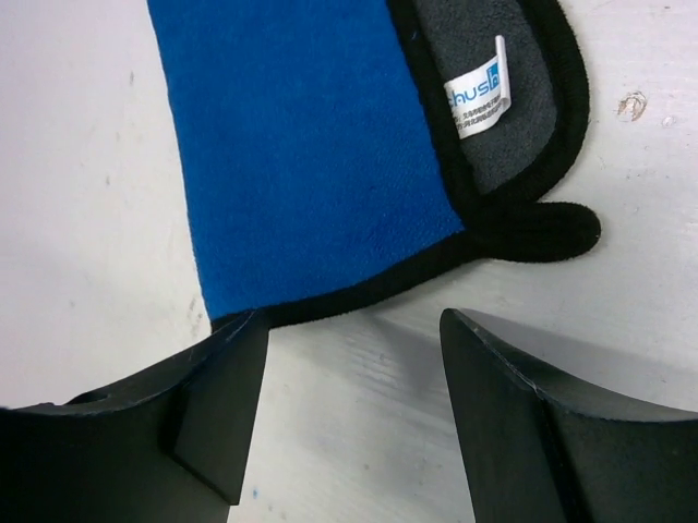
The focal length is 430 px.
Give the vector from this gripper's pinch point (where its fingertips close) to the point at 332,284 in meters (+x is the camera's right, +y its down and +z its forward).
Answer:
(-0.008, -0.012, 0.010)

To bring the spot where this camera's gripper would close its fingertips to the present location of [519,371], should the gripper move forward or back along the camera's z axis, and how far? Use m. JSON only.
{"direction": "back", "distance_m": 0.059}

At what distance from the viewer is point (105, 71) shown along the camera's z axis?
0.855 feet

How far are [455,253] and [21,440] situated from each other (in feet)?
0.40

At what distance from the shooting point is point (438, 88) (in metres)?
0.14

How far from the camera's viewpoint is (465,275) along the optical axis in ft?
0.49

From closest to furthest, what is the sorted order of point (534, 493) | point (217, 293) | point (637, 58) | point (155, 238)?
point (534, 493) < point (637, 58) < point (217, 293) < point (155, 238)

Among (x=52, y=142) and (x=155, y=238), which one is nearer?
(x=155, y=238)

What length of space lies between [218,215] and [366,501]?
0.14 m

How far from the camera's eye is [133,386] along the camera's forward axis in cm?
8.0

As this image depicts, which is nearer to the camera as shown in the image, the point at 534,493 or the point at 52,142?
the point at 534,493

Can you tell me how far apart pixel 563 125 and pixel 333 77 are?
0.286 ft

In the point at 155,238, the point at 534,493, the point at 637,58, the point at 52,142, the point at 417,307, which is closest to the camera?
the point at 534,493

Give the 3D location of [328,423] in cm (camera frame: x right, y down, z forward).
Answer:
(-1.2, 6.5, 17.9)

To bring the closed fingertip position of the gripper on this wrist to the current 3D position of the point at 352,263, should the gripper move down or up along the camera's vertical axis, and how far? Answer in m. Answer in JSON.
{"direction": "up", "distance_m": 0.020}

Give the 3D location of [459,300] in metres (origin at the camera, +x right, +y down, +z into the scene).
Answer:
(0.035, 0.011, 0.149)

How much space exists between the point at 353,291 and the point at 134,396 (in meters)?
0.09

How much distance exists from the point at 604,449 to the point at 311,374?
0.14 metres

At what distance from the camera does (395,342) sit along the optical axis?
16.2 cm

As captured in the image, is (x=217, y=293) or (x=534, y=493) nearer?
(x=534, y=493)

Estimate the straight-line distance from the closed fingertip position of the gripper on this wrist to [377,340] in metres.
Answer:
0.02

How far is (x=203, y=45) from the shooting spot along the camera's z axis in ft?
0.67

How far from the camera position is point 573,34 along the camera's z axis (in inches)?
4.94

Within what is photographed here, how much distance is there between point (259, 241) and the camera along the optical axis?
0.18m

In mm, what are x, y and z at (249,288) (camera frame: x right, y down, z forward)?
(-43, 8, 171)

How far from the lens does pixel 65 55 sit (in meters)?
0.28

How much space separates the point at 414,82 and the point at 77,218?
244mm
